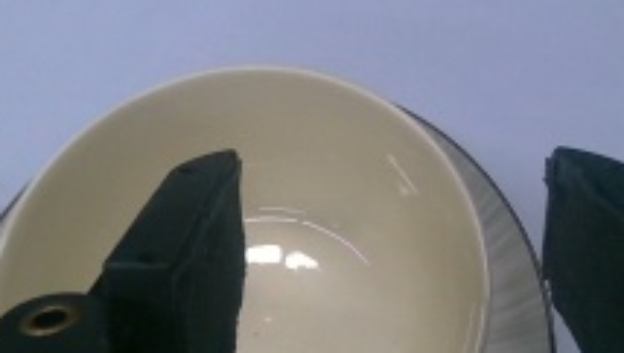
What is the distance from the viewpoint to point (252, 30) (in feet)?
0.939

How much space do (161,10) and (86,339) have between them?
0.255 m

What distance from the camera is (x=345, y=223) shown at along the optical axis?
0.204 metres

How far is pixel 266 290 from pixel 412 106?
100mm

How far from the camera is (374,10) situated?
0.940 feet

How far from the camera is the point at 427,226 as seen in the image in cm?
17.7

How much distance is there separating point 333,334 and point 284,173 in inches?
2.10

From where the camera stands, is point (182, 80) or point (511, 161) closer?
point (182, 80)

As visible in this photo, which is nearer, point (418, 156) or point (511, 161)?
point (418, 156)

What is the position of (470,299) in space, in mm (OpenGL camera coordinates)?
(39, -30, -156)

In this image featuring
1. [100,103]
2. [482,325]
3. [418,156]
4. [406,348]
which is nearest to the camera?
[482,325]

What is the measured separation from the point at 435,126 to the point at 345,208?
7.4cm

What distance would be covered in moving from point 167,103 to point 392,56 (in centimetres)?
12.4

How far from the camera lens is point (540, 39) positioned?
0.890 feet

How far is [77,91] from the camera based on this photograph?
0.277 metres

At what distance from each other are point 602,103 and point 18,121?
0.243m

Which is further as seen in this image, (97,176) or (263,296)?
(263,296)

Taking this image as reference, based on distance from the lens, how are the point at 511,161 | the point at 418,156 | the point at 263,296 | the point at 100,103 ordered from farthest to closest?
1. the point at 100,103
2. the point at 511,161
3. the point at 263,296
4. the point at 418,156

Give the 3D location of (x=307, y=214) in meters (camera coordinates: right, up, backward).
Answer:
(-0.001, -0.012, -0.209)

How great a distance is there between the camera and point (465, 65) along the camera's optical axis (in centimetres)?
26.8

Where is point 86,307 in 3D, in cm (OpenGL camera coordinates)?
(-2.4, -1.4, -6.8)

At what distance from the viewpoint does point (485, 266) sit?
0.485ft

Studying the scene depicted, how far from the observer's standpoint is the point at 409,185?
0.177 m
